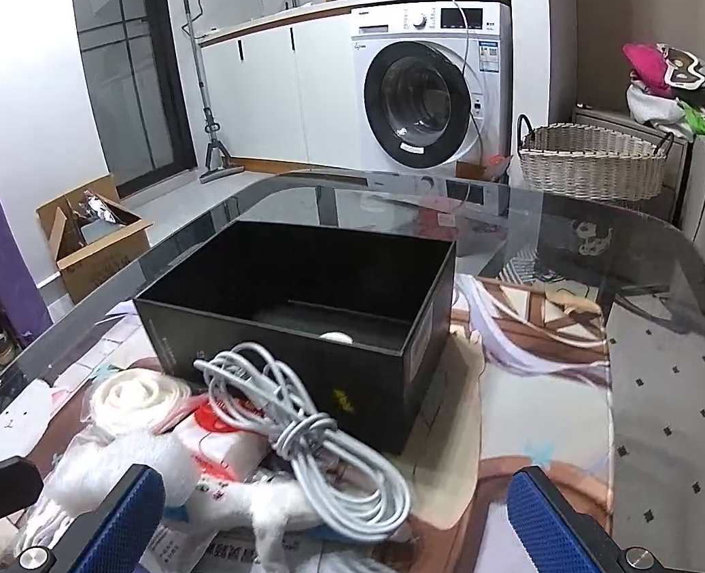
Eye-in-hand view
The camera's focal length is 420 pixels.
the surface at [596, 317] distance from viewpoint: 0.30 m
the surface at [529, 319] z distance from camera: 0.31 m
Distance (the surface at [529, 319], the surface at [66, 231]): 1.40 m
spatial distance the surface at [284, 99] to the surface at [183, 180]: 0.83 m
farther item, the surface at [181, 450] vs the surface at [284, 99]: the surface at [284, 99]
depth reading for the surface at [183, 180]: 2.33 m
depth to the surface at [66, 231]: 1.15 m
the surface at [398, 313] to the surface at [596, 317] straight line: 0.17 m
